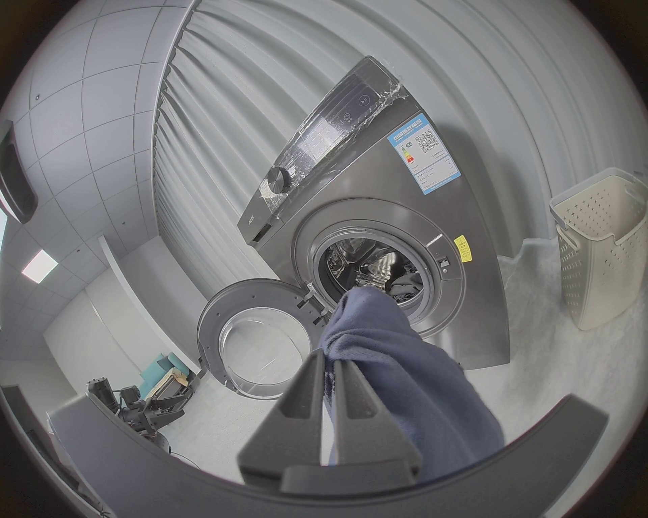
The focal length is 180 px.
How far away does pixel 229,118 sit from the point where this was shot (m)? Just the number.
0.868
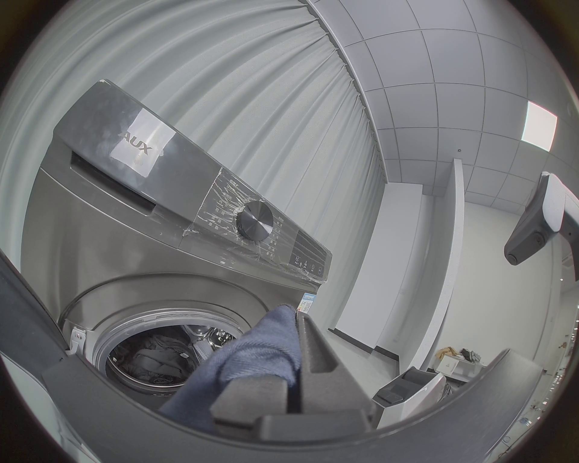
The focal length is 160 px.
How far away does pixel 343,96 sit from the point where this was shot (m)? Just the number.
1.312
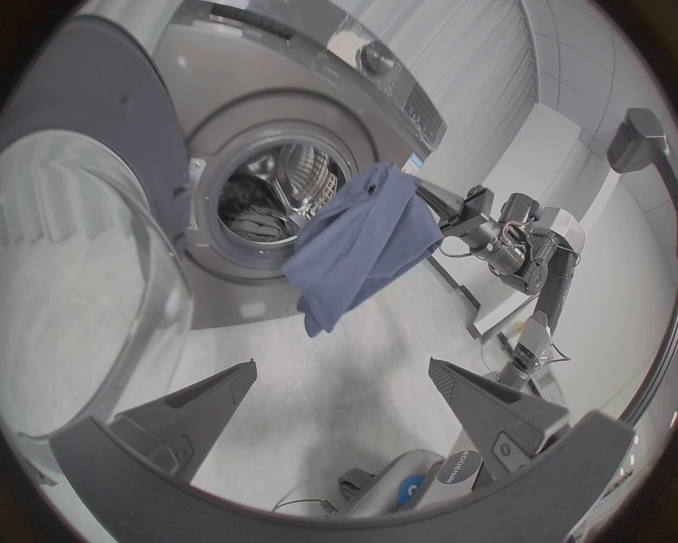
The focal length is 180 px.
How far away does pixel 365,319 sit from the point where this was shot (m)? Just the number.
0.977
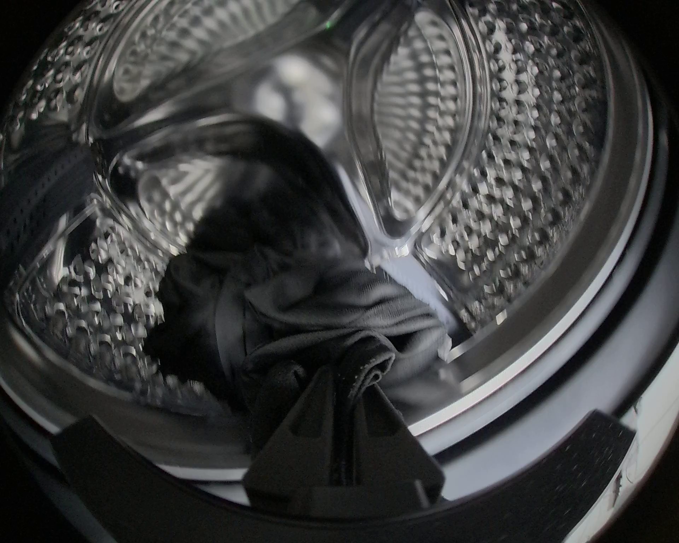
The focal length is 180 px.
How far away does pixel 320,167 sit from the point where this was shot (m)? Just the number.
0.178
